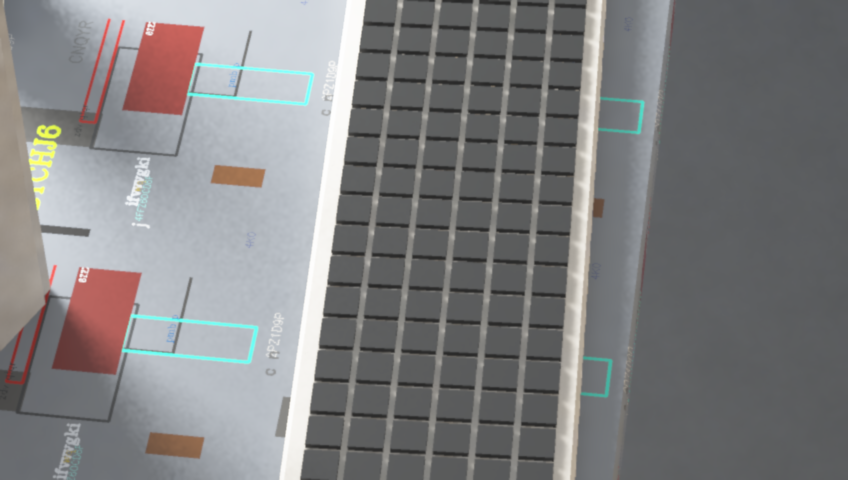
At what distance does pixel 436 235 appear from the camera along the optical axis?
1480mm

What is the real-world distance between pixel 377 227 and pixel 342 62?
11.3cm

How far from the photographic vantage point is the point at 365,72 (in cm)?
155.1

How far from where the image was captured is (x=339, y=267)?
1468mm

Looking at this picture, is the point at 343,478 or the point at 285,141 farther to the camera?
the point at 285,141

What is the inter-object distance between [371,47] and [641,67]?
0.14 meters

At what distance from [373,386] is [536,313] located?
8.5cm

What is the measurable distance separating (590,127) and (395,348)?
16.6 centimetres

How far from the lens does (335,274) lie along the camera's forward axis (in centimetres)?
146.6

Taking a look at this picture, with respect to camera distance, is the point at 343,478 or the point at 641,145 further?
the point at 641,145

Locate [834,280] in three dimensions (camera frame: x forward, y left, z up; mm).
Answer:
(2456, -320, -32)

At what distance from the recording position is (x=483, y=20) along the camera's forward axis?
5.163ft

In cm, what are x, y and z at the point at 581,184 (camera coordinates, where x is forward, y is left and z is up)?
(150.4, -7.5, 2.6)

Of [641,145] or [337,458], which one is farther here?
[641,145]

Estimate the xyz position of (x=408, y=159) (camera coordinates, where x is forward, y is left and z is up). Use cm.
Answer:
(151.2, 0.7, 3.9)

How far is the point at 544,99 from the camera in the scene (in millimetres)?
1541

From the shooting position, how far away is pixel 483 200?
58.94 inches

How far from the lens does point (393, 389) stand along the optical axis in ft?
4.67

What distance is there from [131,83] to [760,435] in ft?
2.98

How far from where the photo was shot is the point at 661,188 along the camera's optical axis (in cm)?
252.2

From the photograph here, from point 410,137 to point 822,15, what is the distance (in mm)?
1182
